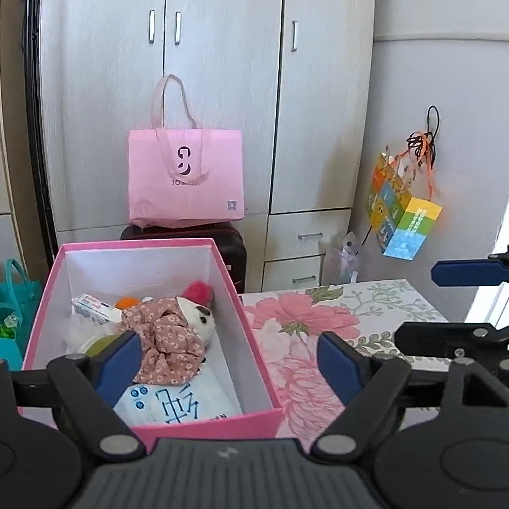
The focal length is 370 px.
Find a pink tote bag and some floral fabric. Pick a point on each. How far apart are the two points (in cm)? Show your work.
Pink tote bag: at (186, 174), depth: about 98.0 cm
Floral fabric: at (363, 313), depth: about 54.2 cm
Gap across the image: about 43.9 cm
Depth gap = 98.0 - 54.2 = 43.8 cm
Distance = sqrt(gap across the image^2 + depth gap^2) = sqrt(43.9^2 + 43.8^2) = 62.0 cm
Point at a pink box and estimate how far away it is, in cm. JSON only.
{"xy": [106, 270], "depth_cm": 47.7}
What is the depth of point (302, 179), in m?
1.22
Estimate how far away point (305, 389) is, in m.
0.41
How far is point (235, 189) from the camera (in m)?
1.01
